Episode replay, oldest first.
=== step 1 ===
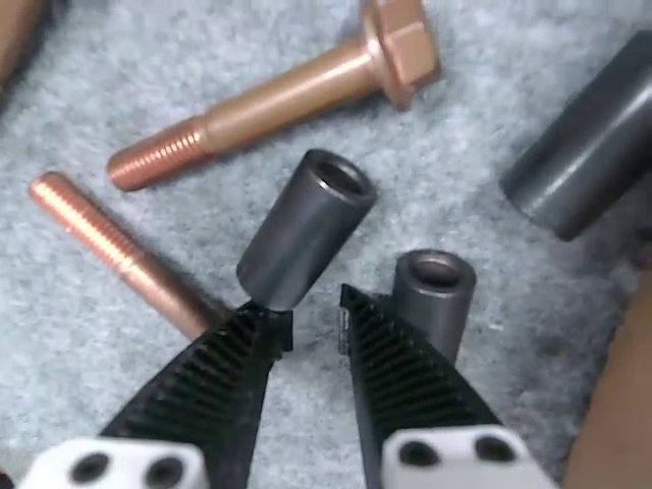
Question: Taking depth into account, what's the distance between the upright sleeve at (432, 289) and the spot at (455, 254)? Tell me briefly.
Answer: Estimated: 1.6 centimetres.

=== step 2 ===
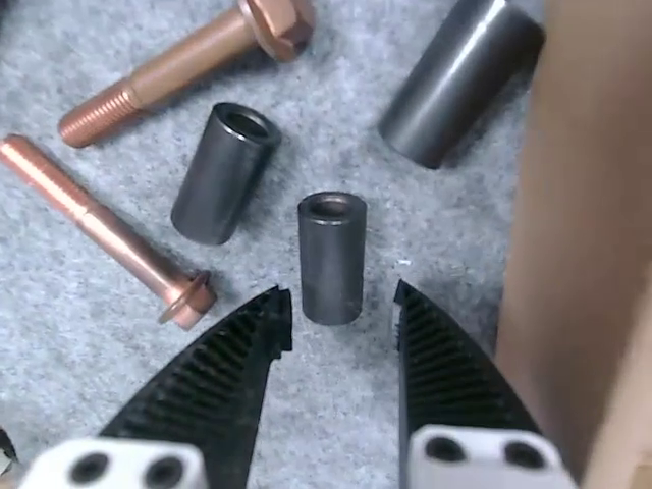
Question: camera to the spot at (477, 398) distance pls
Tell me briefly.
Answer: About 8.9 centimetres.

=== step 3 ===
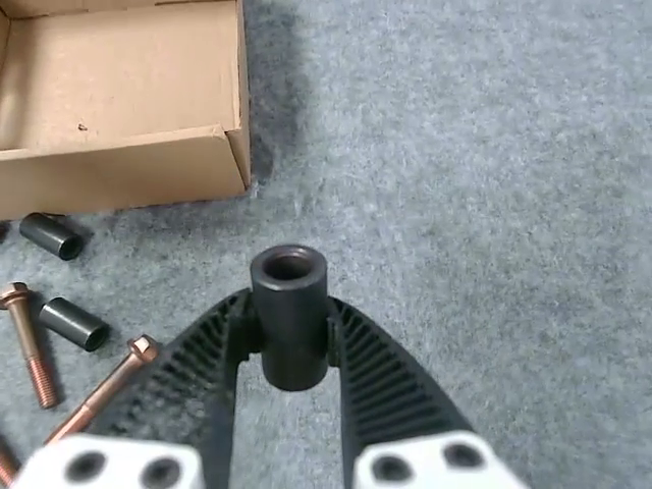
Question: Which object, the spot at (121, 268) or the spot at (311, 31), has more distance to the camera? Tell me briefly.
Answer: The spot at (311, 31), by depth.

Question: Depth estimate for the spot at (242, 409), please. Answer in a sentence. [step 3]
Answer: The depth is 25.3 centimetres.

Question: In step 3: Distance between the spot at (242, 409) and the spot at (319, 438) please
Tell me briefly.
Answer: roughly 4.5 centimetres

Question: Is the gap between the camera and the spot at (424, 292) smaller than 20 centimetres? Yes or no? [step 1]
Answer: Yes.

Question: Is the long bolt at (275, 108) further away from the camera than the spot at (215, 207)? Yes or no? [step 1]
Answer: No.

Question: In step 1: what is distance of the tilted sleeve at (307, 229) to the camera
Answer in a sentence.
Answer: It's roughly 9.3 centimetres from the lens.

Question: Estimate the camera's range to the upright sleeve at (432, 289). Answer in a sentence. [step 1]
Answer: It's 9.8 centimetres away.

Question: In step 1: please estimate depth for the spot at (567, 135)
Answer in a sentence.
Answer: It's 8.2 centimetres away.

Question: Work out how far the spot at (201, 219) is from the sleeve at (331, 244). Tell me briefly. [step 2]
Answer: Roughly 3.4 centimetres.

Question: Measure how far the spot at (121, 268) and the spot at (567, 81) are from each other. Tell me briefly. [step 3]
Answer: Roughly 32.4 centimetres.

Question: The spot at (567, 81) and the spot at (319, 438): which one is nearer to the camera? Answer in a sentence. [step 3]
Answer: It's the spot at (319, 438).

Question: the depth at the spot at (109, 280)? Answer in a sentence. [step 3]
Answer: The camera is 28.6 centimetres from the spot at (109, 280).

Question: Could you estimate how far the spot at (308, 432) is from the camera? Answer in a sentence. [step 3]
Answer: That's 24.6 centimetres.

